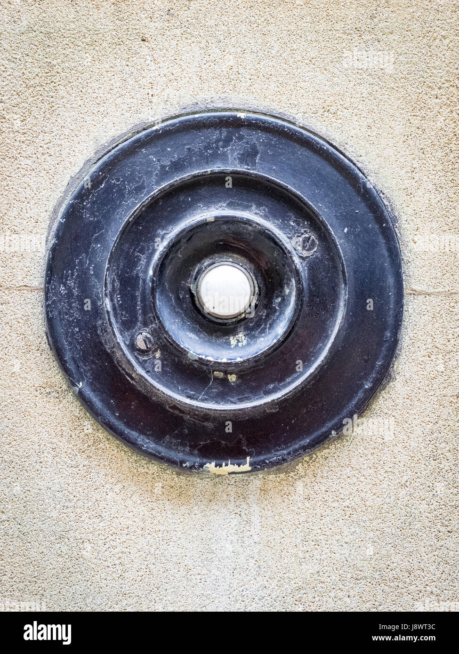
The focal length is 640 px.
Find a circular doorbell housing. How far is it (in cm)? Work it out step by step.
Location: (223, 291)
Opposite edges: (218, 472), (231, 111)
Apparent size = √((231 − 218)² + (472 − 111)²) = 361 px
Actual size ≈ 8.1 cm
Depth = focal length × actual size ÷ apparent size = 640 × 8.1 ÷ 361 = 14.4 cm
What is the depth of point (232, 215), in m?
0.140
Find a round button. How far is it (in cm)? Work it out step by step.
Location: (224, 290)
Opposite edges: (208, 313), (242, 267)
Apparent size = √((242 − 208)² + (313 − 267)²) = 57 px
Actual size ≈ 1.3 cm
Depth = focal length × actual size ÷ apparent size = 640 × 1.3 ÷ 57 = 14.6 cm
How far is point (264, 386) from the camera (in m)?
0.144
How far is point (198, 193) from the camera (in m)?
0.144
